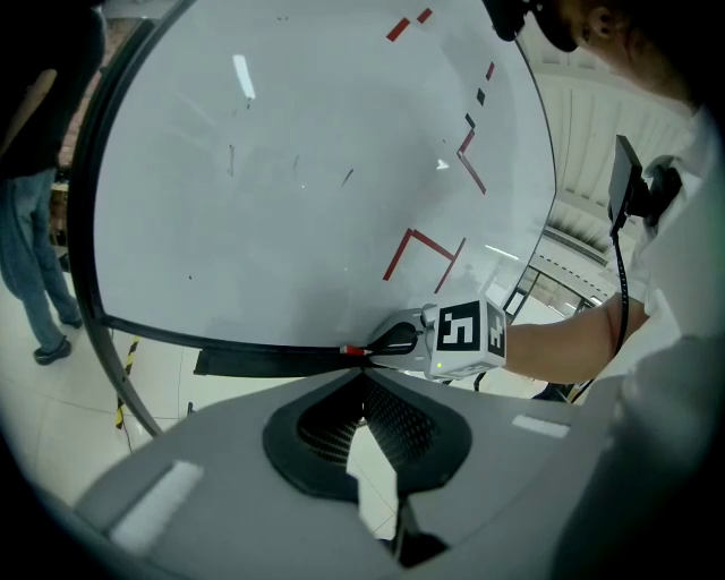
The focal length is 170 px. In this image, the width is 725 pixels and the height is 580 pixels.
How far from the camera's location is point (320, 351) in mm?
257

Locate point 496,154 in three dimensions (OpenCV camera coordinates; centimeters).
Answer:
(26.3, -26.2, 23.2)

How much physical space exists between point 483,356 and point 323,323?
0.20 m

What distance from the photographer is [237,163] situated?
0.11 m

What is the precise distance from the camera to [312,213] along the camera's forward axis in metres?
0.16

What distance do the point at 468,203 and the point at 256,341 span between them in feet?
1.31

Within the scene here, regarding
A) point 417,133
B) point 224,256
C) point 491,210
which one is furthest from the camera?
point 491,210

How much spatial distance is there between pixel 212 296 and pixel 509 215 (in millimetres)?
612

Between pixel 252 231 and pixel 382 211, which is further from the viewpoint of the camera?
pixel 382 211

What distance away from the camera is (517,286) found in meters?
0.68

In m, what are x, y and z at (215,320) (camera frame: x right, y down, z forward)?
(-0.172, 0.038, 0.163)

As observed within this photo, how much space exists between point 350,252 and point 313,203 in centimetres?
7.1

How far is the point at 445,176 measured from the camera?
0.21 metres

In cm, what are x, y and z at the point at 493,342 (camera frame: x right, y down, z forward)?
(12.9, 5.4, 14.0)

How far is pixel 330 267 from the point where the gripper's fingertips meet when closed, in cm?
13.0

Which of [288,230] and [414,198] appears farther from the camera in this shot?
[414,198]

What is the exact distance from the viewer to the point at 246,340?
0.19 meters

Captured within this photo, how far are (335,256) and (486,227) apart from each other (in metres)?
0.34

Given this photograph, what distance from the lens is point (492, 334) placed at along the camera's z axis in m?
0.14

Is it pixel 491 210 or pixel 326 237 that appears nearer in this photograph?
pixel 326 237

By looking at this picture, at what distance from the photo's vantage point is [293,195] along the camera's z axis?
14.7 cm

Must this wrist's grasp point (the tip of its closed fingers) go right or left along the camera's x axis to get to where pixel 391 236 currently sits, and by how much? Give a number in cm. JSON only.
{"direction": "right", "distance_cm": 3.0}

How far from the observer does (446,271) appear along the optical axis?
31.7cm

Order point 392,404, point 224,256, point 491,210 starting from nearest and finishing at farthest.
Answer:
point 392,404 → point 224,256 → point 491,210

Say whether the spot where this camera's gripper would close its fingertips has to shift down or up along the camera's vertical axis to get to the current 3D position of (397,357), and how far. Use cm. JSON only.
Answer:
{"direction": "down", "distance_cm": 5.0}

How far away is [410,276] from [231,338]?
27.5 cm

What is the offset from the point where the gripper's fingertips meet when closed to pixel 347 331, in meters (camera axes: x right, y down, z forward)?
(-0.032, 0.016, 0.158)
